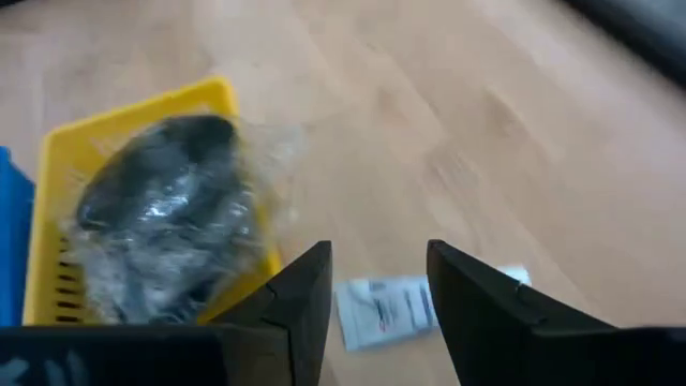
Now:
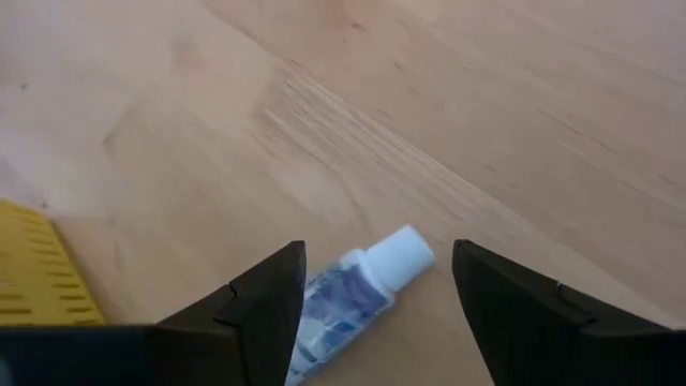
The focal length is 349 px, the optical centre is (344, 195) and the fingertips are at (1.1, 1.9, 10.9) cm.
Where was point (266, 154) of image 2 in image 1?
[424, 186]
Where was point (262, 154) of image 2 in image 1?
[421, 185]
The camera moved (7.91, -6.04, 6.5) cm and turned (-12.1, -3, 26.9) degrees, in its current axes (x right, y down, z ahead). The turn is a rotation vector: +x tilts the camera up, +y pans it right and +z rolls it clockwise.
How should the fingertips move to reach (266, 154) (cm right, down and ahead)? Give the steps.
Same point in image 1: (424, 186)
Lens distortion: small
With the camera's turn undone = (424, 186) rotated by (12.1, 3, -26.9) degrees = (415, 71)
Parallax in x = 415 - 266 = 149 px
Pixels from centre = 415 - 344 = 71 px
Depth = (focal length * move right - pixels from centre * move ahead) / parallax = (349 * 7.91 - 71 * 6.5) / 149 = (2760.59 - 461.5) / 149 = 2299.09 / 149 = 15.4 cm
Right of the camera = (x - centre x) * depth / focal length = (266 - 344) * 15.4 / 349 = -3.4 cm
Down from the camera = (y - centre y) * depth / focal length = (154 - 195) * 15.4 / 349 = -1.8 cm
Offset = (right, down, depth) - fingertips = (-3.4, -1.8, 15.4) - (1.1, 1.9, 10.9) = (-4.5, -3.7, 4.5) cm
Is that point where the fingertips would close? no
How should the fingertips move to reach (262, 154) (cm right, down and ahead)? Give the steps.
Same point in image 1: (421, 185)
Lens distortion: small
With the camera's turn undone = (421, 185) rotated by (12.1, 3, -26.9) degrees = (412, 71)
Parallax in x = 412 - 262 = 150 px
Pixels from centre = 412 - 344 = 68 px
Depth = (focal length * move right - pixels from centre * move ahead) / parallax = (349 * 7.91 - 68 * 6.5) / 150 = (2760.59 - 442) / 150 = 2318.59 / 150 = 15.5 cm
Right of the camera = (x - centre x) * depth / focal length = (262 - 344) * 15.5 / 349 = -3.6 cm
Down from the camera = (y - centre y) * depth / focal length = (154 - 195) * 15.5 / 349 = -1.8 cm
Offset = (right, down, depth) - fingertips = (-3.6, -1.8, 15.5) - (1.1, 1.9, 10.9) = (-4.7, -3.7, 4.6) cm
Is that point where the fingertips would close? no
